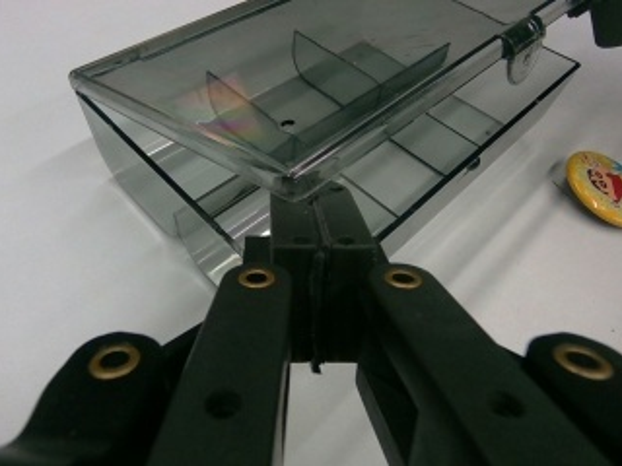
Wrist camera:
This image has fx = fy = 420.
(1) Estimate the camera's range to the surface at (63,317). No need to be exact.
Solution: About 15 centimetres
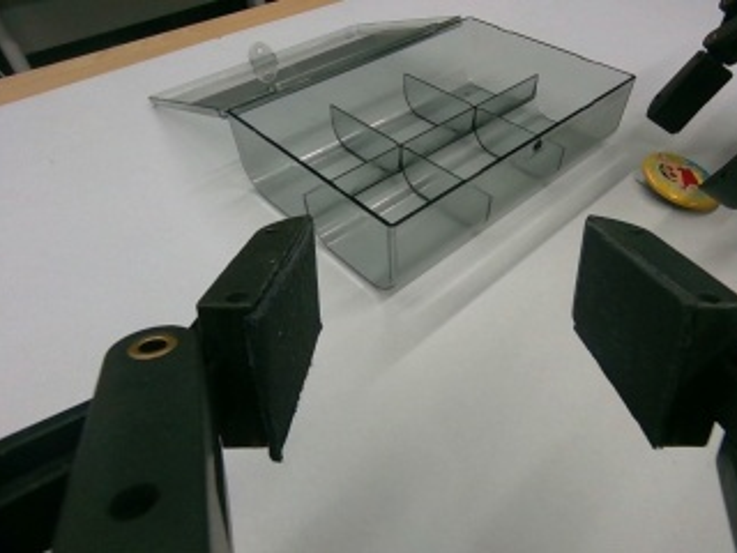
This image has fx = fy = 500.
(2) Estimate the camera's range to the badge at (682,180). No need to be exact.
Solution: About 25 centimetres
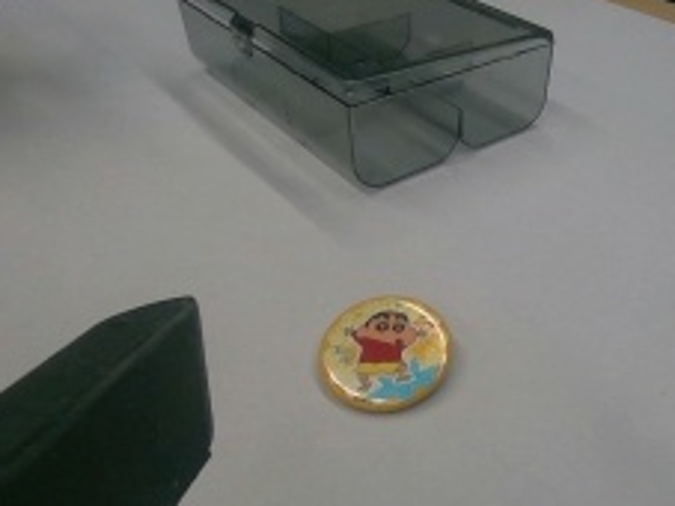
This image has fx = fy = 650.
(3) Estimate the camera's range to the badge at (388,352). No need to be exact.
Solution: About 21 centimetres
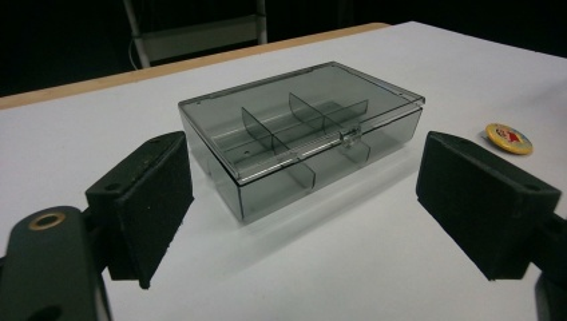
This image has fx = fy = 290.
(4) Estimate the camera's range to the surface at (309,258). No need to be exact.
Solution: About 19 centimetres
